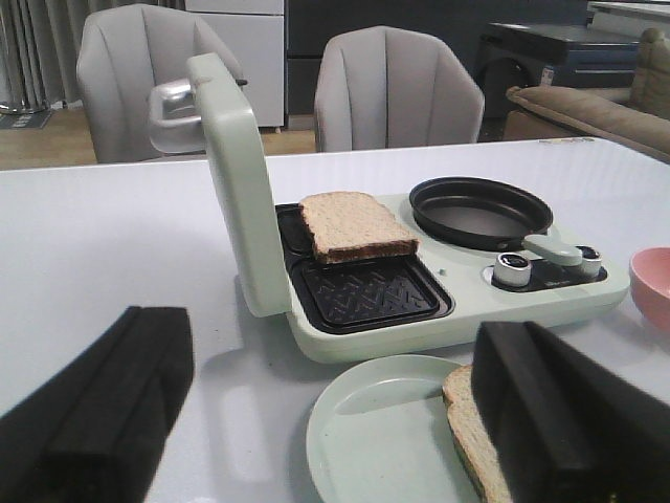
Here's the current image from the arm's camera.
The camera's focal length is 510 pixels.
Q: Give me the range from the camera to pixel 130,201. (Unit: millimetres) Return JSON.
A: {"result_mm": 745}
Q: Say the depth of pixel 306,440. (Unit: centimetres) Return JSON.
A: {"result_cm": 37.5}
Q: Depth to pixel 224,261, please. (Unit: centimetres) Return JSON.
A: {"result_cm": 61.7}
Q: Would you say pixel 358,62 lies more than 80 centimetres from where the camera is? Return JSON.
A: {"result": true}
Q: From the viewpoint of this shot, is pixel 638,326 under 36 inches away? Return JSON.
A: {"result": true}
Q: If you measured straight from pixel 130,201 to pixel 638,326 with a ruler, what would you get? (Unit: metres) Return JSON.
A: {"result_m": 0.658}
